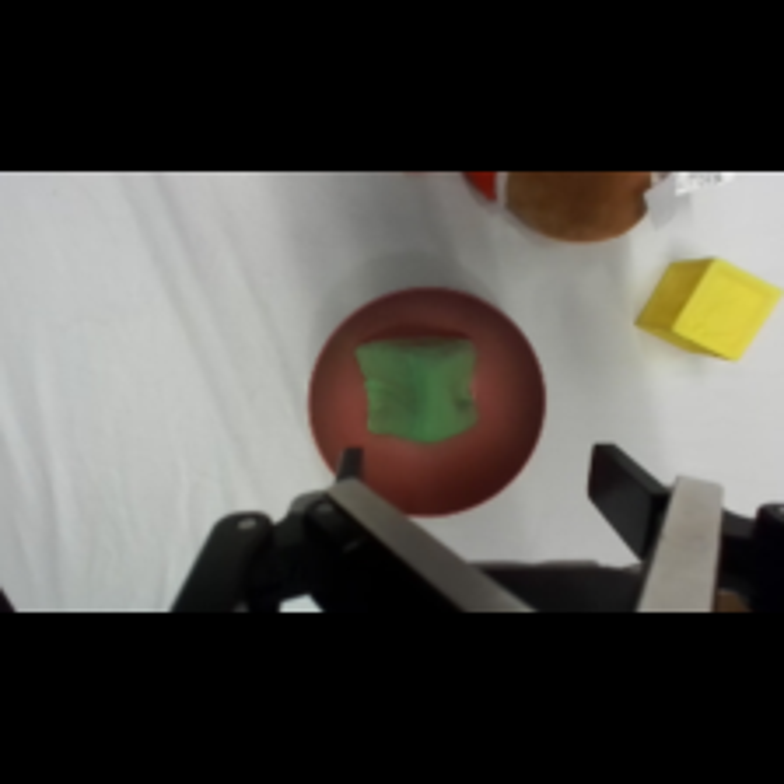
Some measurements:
With the camera unmoved, the horizontal direction the yellow cube at pixel column 708, row 306 must move in to be centred is left.
From the camera's view, relative to the yellow cube at pixel column 708, row 306, the green block at pixel column 418, row 386 is on the left.
The side of the image the pink bowl at pixel column 509, row 446 must move toward to reach the yellow cube at pixel column 708, row 306 is the right.
The vertical direction in the picture that takes the yellow cube at pixel column 708, row 306 to the pink bowl at pixel column 509, row 446 is down.
